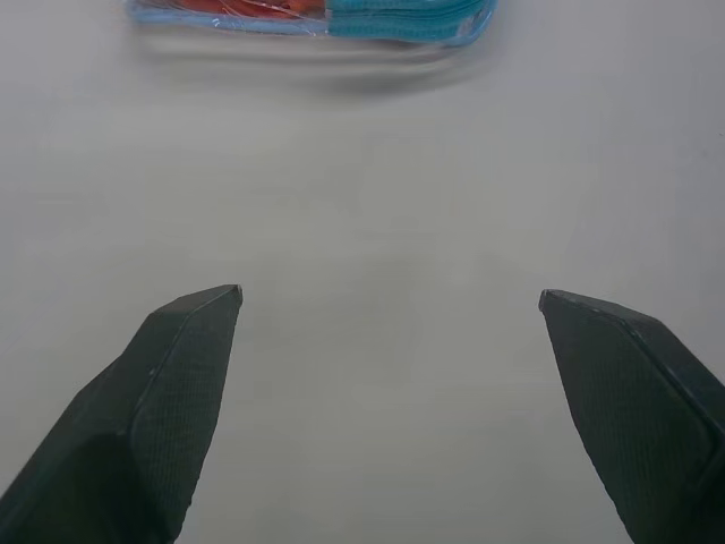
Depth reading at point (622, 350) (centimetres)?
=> approx. 7.1 cm
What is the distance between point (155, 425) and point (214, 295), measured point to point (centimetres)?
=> approx. 3.2 cm
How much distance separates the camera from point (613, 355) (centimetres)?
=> approx. 7.3 cm
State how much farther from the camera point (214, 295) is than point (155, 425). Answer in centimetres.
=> approx. 2.7 cm
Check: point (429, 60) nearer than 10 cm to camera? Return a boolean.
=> false
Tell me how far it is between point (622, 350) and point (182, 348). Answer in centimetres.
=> approx. 7.0 cm
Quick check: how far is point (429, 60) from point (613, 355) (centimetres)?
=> approx. 15.7 cm
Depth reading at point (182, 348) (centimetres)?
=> approx. 6.9 cm
